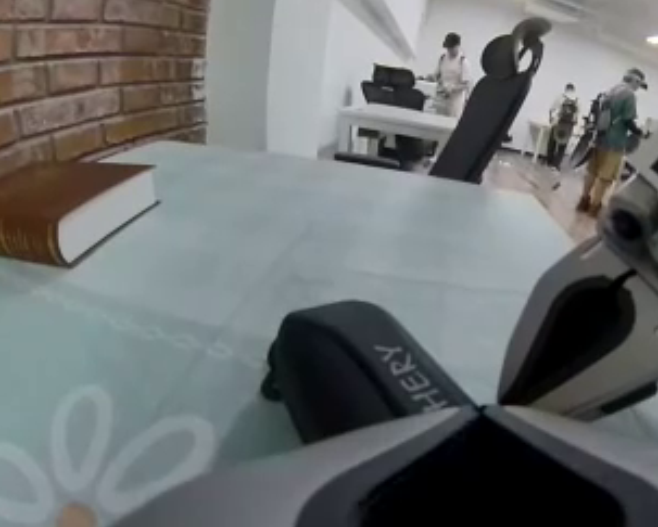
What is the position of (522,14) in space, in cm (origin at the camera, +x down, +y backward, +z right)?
(-383.2, -352.6, 251.5)

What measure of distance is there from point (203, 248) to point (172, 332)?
11.6 centimetres

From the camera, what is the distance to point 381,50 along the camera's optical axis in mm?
2945

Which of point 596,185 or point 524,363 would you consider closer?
point 524,363

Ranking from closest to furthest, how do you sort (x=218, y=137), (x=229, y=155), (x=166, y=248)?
1. (x=166, y=248)
2. (x=229, y=155)
3. (x=218, y=137)

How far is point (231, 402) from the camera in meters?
0.183

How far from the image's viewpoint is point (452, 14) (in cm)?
394.2

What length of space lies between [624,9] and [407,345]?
19.083ft

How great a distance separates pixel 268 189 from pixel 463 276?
0.307 metres

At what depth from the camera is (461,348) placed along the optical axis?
21.1 cm

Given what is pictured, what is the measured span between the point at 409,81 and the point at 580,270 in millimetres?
2355

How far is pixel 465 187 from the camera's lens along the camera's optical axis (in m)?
0.558

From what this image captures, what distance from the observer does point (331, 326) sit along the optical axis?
155 mm

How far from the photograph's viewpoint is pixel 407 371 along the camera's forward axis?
4.99 inches

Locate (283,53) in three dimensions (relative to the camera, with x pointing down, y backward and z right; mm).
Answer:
(-591, -891, -168)

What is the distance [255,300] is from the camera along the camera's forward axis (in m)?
0.262

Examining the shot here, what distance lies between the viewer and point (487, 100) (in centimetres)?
77.0

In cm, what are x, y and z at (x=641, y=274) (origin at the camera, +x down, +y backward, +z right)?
(0.7, -10.6, 14.4)

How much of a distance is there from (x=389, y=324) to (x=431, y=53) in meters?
5.412

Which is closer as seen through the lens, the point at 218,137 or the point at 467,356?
the point at 467,356

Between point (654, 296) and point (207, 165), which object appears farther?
point (207, 165)

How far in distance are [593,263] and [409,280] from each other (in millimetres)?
166

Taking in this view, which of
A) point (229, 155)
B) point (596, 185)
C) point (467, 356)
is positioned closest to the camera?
point (467, 356)
